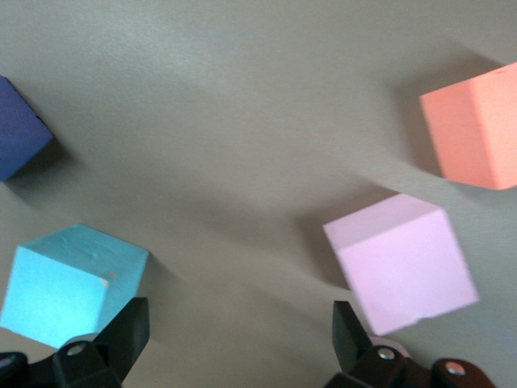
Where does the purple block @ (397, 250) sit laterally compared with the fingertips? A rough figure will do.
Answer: right by 8 centimeters
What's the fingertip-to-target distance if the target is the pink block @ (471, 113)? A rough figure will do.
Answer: around 16 centimeters
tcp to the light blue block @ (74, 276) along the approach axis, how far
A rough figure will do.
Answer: around 3 centimeters
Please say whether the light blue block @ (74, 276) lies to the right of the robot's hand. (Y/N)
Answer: N
